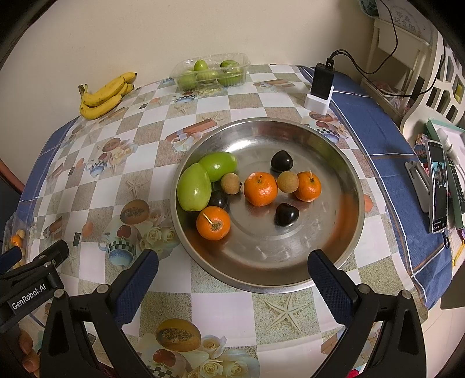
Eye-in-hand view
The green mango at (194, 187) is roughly 3.9 cm across.
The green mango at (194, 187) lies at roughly 18.6 cm from the camera.
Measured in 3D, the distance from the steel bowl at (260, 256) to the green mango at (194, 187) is 10.5 cm.
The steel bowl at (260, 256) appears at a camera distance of 19.0 cm.
